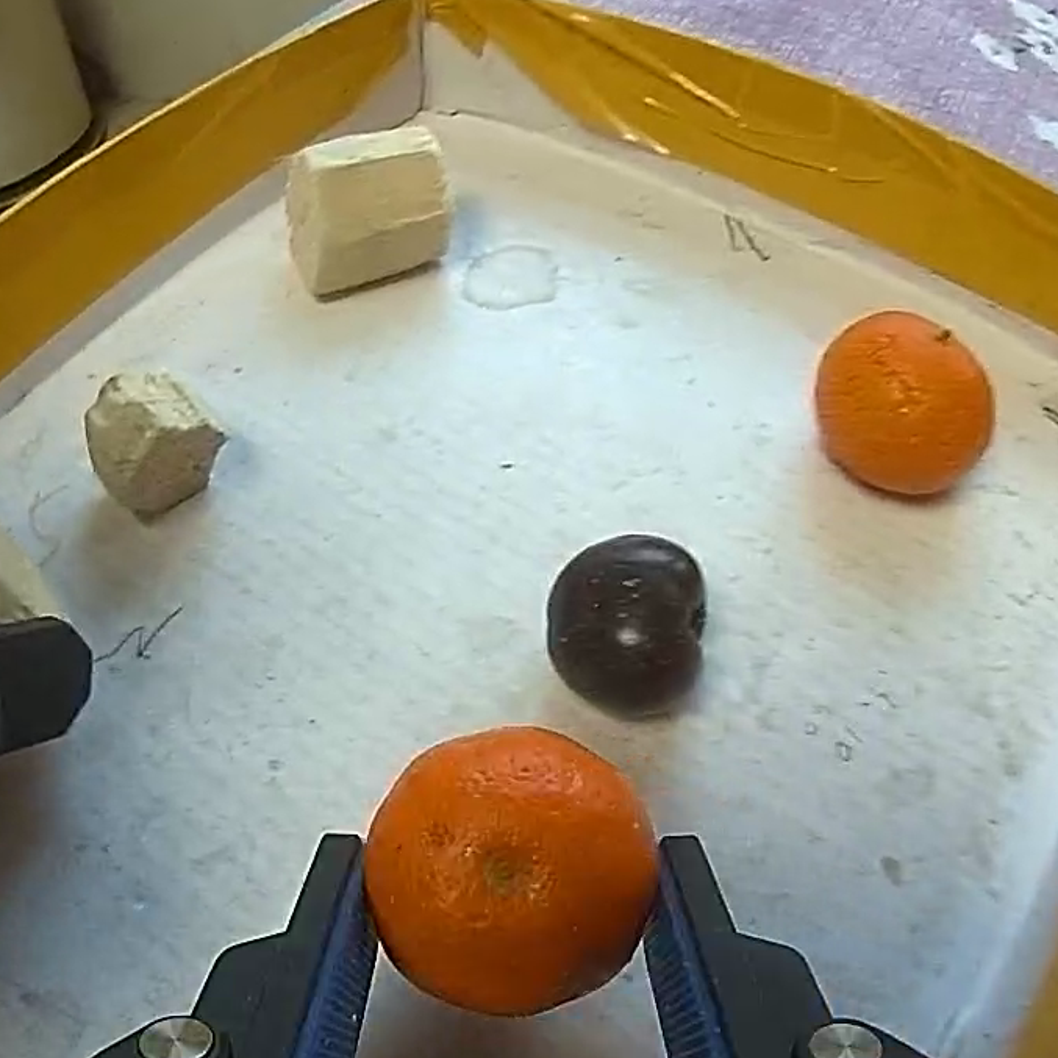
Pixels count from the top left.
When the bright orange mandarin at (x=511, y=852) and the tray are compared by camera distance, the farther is the tray.
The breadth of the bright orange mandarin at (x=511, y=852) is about 3.4 centimeters.
